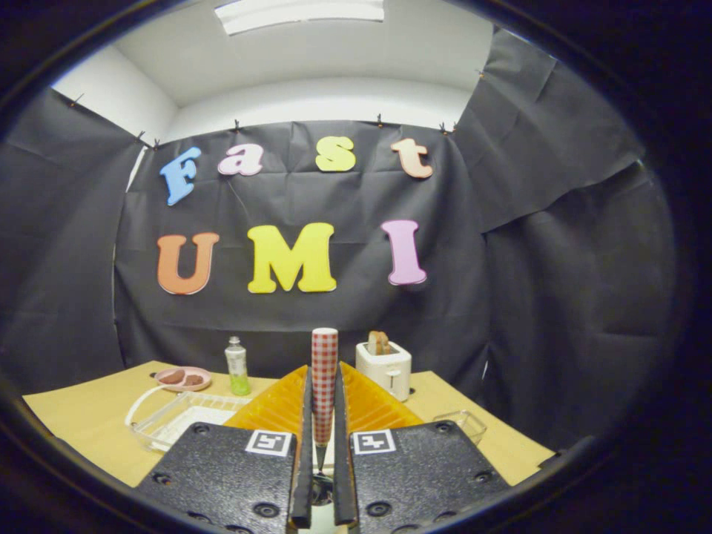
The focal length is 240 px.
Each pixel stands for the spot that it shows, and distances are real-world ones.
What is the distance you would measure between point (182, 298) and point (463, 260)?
1241mm

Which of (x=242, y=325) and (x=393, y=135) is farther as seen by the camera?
(x=393, y=135)

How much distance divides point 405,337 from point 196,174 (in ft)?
4.291

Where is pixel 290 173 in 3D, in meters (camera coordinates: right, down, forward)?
(-0.283, -0.485, 0.973)

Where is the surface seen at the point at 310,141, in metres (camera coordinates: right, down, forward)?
(-0.205, -0.726, 1.024)

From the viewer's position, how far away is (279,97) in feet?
3.618

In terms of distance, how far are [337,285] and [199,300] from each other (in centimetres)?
57.4

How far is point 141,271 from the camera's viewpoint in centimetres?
76.7

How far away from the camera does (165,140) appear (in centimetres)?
93.6

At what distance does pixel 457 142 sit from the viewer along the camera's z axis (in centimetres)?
113.2

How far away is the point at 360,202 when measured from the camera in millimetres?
996

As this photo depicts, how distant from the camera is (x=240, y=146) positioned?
96.3 centimetres

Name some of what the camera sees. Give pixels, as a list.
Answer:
- ceiling light [299,13]
- table [87,418]

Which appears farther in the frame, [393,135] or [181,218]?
[393,135]

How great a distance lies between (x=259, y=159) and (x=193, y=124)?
2.452 feet

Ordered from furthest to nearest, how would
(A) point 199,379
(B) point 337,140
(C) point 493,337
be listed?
1. (B) point 337,140
2. (C) point 493,337
3. (A) point 199,379

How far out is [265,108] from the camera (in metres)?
1.063

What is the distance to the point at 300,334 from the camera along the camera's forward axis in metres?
0.860
